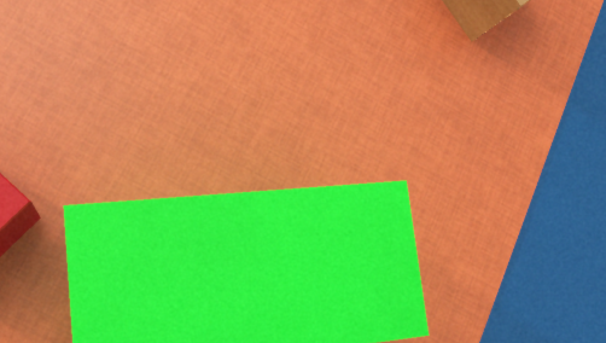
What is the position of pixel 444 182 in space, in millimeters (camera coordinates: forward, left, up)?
(273, -56, -5)

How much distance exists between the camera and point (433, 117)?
278 millimetres

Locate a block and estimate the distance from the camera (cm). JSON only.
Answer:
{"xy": [239, 277], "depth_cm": 18.7}

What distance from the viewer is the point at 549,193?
0.29m

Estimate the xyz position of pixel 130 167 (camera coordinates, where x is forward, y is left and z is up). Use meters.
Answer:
(0.239, 0.061, 0.001)

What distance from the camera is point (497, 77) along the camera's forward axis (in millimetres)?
290

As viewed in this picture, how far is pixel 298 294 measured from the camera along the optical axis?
19.1cm

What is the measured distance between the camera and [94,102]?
0.24m

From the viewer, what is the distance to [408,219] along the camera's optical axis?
0.20 meters

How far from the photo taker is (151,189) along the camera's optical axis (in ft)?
0.79

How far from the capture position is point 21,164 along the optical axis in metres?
0.23
